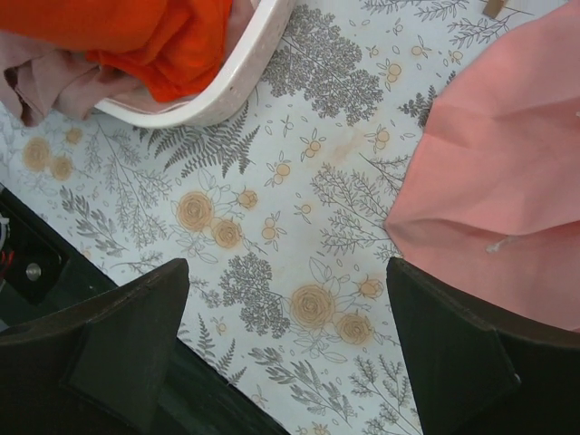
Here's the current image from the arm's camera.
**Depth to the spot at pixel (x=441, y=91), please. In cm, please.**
30.4 centimetres.

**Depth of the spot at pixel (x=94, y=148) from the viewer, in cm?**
38.8 centimetres.

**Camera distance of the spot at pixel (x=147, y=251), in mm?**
367 millimetres.

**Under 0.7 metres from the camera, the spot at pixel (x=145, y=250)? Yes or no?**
Yes.

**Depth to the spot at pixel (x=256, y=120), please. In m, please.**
0.343 metres.

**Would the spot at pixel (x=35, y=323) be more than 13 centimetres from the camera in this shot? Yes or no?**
No.

